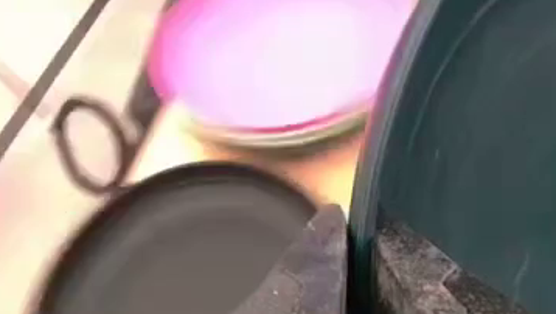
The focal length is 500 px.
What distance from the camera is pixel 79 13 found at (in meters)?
2.082

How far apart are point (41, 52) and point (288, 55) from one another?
1861 millimetres

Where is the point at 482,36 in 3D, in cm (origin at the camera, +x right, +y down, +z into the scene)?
(5.0, -2.9, 11.9)

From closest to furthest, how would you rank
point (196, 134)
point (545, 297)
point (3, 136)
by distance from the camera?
1. point (545, 297)
2. point (196, 134)
3. point (3, 136)

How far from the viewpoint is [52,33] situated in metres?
2.034

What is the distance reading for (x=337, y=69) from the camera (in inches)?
14.34

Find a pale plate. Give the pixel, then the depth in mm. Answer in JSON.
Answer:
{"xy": [272, 128], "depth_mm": 326}

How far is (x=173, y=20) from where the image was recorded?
39.6 centimetres

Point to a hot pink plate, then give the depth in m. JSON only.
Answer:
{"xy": [280, 42], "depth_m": 0.404}

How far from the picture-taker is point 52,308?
286 millimetres

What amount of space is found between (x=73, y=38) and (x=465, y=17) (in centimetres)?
210.7

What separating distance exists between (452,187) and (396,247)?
0.050 metres

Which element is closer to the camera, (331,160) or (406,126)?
(406,126)

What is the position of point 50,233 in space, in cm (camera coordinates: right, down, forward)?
(-65.7, 22.2, 149.4)

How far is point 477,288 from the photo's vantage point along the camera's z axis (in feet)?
0.219

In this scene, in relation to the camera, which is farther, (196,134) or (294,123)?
(196,134)

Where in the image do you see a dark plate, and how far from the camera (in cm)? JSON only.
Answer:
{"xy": [171, 244], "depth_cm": 29.5}

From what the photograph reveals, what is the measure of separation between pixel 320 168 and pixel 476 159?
0.229m

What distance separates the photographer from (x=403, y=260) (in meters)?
0.076

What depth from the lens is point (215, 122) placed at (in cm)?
34.4
